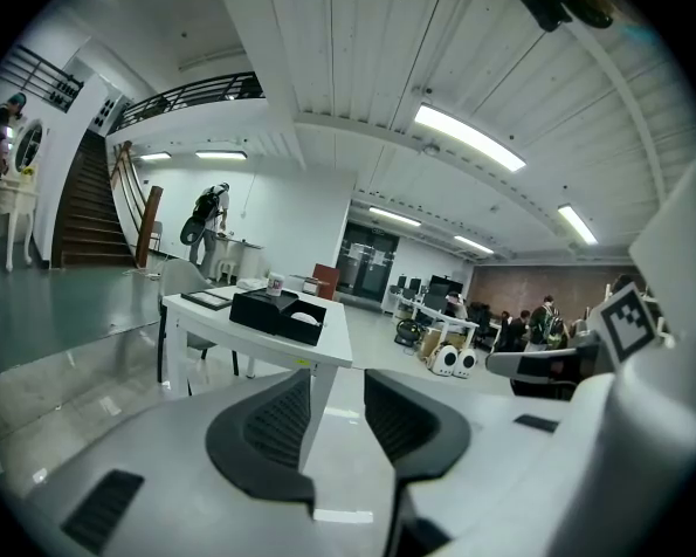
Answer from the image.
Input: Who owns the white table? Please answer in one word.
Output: Unknown
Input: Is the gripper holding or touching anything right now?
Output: No, the gripper's jaws are open and empty.
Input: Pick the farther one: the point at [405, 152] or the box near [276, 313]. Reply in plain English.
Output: I'd go with the point at [405, 152].
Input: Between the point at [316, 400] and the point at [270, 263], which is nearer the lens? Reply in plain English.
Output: Should be the point at [316, 400].
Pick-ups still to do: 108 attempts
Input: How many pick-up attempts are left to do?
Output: 108 attempts
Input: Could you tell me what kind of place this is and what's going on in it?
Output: It looks like a bright indoor workspace with white walls, long ceiling lights and a staircase leading up to a railed upper level. A white table with some items on it stands nearby, with desks further back. Several people are around the room, including one wearing a backpack.
